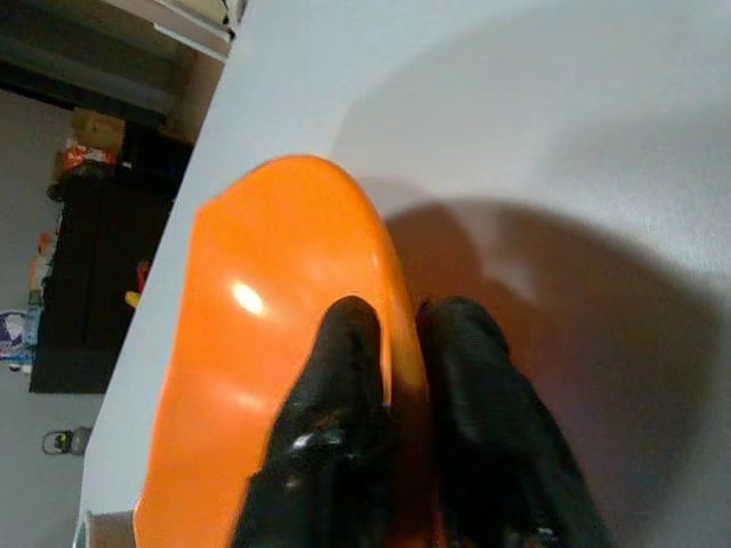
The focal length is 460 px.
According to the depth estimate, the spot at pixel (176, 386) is 8.4 inches from the camera.
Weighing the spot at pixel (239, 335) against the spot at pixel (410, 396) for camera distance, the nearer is the spot at pixel (410, 396).
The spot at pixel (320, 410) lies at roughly 2.5 inches from the camera.
